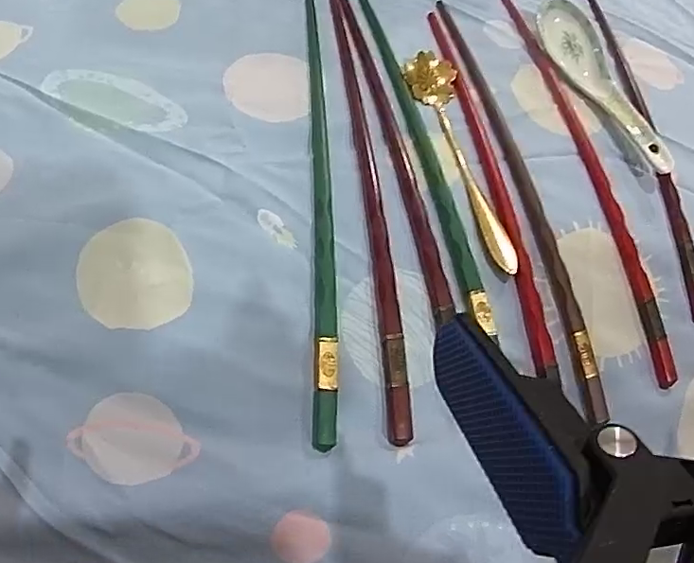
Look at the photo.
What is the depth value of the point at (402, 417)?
8.0 inches
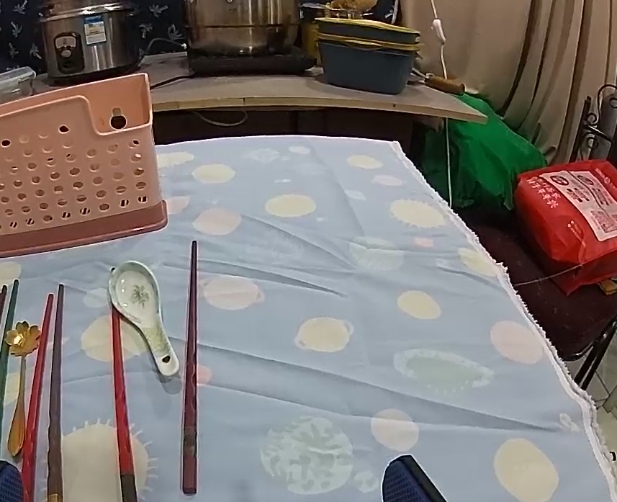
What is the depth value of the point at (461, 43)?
45.3 inches
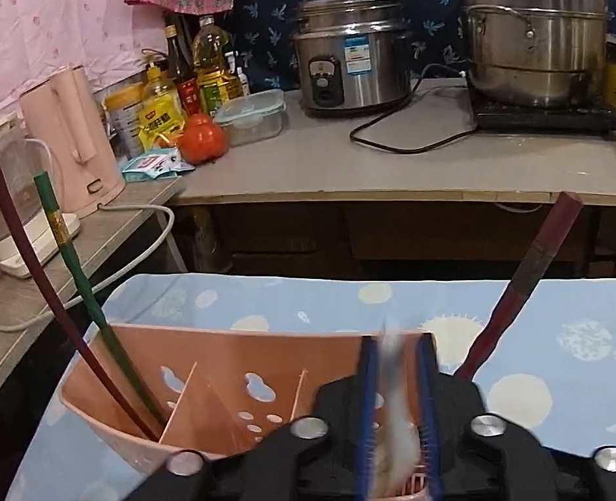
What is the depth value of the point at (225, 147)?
30.2 inches
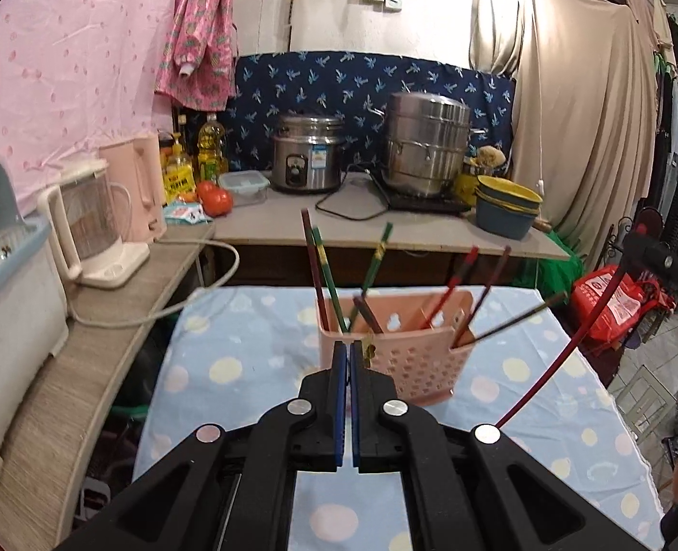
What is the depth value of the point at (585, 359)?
16.0 inches
